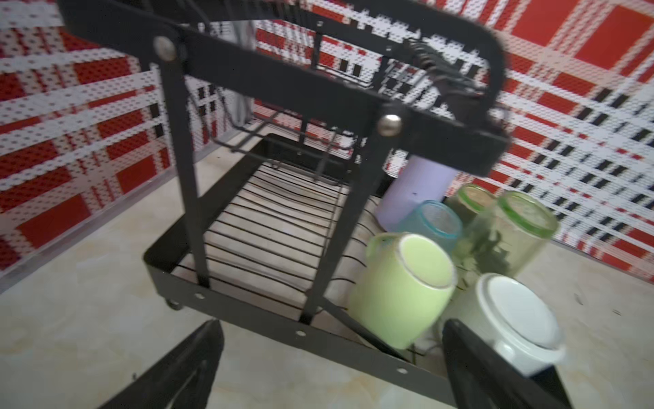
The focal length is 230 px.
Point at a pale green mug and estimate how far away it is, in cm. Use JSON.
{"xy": [399, 287], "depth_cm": 20.4}
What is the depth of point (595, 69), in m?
0.402
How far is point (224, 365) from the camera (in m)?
0.221
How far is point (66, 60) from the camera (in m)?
0.256
